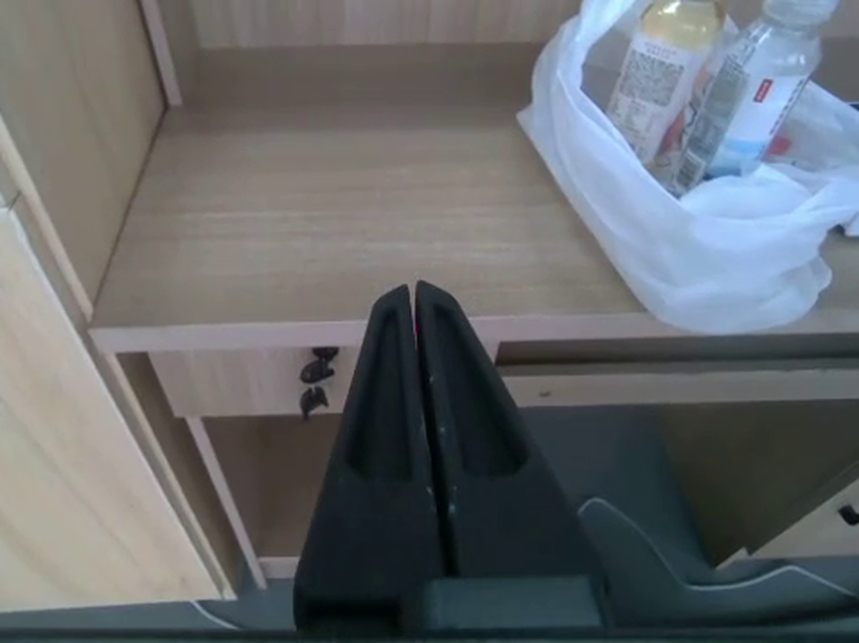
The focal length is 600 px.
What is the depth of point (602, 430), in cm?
123.0
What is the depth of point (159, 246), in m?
0.505
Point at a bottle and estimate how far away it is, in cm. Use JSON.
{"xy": [771, 61], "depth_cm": 41.8}
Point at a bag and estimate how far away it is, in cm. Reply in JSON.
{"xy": [716, 254], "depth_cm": 40.1}
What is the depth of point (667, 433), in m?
1.203
